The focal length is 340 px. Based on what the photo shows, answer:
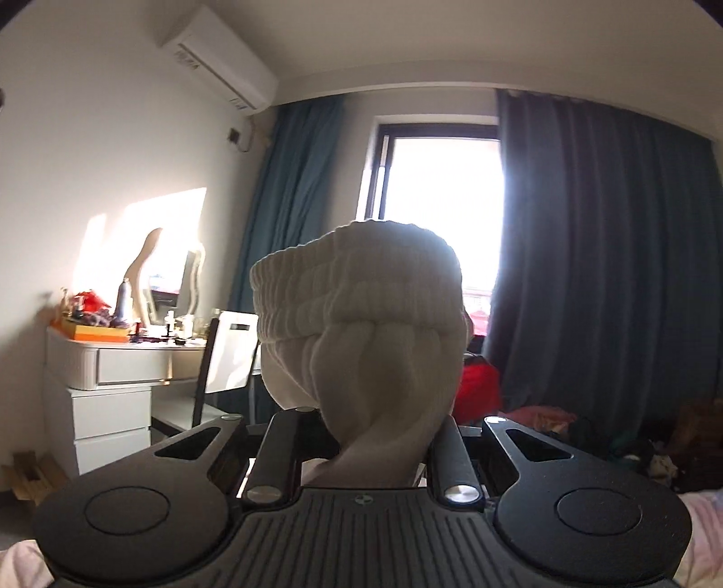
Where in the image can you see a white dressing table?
(113, 362)

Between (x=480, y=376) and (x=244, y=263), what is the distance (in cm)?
153.3

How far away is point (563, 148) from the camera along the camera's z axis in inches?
57.13

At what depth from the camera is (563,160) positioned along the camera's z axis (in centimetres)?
144.2

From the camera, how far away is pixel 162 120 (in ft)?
4.235

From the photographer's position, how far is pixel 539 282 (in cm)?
146.0

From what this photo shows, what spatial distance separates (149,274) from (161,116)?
2.728 ft

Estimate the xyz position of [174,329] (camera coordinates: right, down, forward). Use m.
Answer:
(-0.913, 0.062, 1.429)

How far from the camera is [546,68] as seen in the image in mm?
1347

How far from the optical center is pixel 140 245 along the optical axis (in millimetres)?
1345

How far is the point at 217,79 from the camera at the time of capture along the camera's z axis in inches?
57.85

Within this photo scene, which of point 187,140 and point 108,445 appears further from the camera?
point 187,140

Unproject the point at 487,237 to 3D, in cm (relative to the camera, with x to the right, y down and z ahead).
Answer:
(66.8, -43.3, 174.2)

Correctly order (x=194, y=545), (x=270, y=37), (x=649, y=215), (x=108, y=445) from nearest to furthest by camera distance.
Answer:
(x=194, y=545)
(x=108, y=445)
(x=649, y=215)
(x=270, y=37)

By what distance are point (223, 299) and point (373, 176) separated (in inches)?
47.62

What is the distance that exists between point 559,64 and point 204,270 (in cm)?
240.3

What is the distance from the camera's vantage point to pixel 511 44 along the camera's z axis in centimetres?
126.7

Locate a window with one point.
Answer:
(443, 190)

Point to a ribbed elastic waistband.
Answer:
[357, 290]

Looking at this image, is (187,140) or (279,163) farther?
(279,163)
